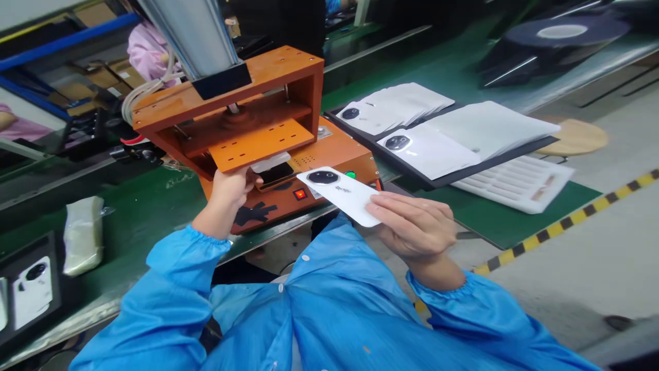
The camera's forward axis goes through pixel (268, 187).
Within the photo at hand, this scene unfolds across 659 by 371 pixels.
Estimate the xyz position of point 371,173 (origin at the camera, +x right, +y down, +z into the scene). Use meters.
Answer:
(0.228, -0.042, 0.367)

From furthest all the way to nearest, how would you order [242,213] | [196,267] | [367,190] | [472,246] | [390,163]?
[472,246], [390,163], [242,213], [367,190], [196,267]

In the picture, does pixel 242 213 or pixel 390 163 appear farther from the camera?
pixel 390 163

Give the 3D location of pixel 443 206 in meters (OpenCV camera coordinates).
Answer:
(0.215, 0.031, 0.204)

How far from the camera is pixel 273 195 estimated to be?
1.139 feet

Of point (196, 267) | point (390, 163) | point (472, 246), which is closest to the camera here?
point (196, 267)

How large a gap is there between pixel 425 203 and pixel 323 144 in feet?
0.830

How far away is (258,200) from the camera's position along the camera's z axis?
1.133 ft

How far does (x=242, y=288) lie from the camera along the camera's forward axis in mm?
430

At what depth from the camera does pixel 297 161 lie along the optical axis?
1.208 feet

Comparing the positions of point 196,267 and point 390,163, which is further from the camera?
point 390,163

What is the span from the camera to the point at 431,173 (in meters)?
0.374

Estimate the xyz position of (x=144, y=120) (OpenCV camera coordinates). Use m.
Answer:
(-0.166, -0.120, 0.221)

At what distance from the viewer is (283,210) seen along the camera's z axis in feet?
1.186

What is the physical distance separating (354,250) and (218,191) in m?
0.466

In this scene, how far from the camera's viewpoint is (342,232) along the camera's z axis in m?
0.535

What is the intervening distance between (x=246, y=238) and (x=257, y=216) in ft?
0.307

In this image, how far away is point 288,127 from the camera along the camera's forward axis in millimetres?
275

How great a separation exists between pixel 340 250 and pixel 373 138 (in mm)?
425

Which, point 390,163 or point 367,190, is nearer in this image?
point 367,190

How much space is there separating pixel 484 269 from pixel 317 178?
4.242 ft

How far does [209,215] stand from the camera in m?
0.255

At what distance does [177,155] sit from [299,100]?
10.18 inches
